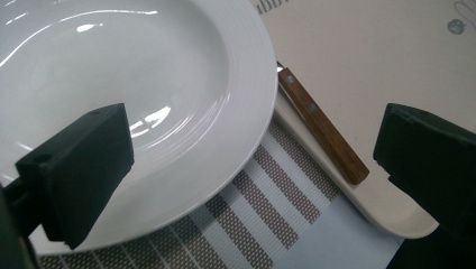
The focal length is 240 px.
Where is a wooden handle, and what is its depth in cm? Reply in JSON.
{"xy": [346, 159], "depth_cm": 16.9}
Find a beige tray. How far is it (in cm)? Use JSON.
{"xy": [372, 53], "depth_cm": 23.2}
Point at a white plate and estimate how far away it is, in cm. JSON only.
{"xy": [172, 57], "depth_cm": 18.1}
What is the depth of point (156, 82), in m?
0.171
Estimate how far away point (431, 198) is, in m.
0.069
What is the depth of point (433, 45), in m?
0.258
